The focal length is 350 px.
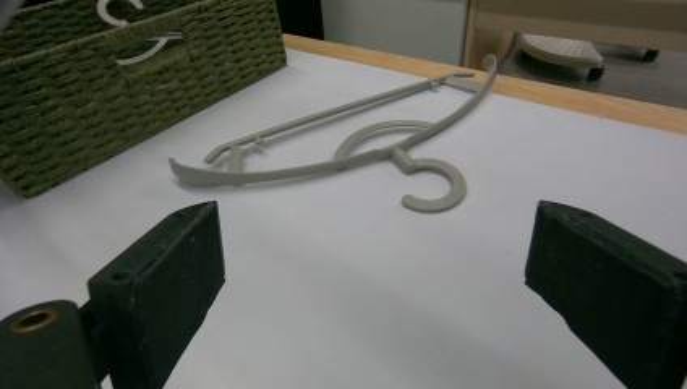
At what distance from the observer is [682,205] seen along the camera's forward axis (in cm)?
27.0

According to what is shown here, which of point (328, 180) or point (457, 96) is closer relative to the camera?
point (328, 180)

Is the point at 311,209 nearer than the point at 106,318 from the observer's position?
No

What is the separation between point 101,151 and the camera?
0.39 meters

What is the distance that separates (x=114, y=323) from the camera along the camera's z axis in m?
0.06

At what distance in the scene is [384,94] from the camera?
42.7 cm

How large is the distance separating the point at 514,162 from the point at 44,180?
470 mm

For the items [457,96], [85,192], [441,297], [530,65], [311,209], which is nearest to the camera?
[441,297]

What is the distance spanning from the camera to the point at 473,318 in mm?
220

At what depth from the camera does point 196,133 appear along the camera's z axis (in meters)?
0.43

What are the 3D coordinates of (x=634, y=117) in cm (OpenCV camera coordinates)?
(31.7, -8.3, 38.0)

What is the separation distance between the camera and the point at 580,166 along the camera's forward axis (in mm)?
313

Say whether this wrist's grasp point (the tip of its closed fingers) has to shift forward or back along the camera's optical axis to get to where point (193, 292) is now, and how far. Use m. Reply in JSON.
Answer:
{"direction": "back", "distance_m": 0.033}

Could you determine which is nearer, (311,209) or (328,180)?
(311,209)

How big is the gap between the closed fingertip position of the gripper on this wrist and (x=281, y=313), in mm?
154

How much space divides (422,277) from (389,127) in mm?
187

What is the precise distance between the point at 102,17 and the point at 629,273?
0.69 metres

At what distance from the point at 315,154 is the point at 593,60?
1722mm

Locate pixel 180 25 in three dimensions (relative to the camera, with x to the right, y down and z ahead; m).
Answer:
(-0.190, -0.198, 0.409)

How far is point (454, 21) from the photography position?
55.06 inches

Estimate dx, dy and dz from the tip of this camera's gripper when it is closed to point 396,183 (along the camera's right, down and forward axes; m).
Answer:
(0.040, -0.016, 0.210)

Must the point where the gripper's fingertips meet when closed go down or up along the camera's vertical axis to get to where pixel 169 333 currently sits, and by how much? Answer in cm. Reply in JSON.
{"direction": "down", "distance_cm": 2.2}

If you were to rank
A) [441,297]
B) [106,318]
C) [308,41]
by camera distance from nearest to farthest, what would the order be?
1. [106,318]
2. [441,297]
3. [308,41]

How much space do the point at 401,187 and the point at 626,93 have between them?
1.68 meters

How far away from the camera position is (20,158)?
342 mm

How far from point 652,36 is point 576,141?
3.673 ft

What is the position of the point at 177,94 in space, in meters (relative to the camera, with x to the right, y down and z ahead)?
(-0.206, -0.123, 0.436)
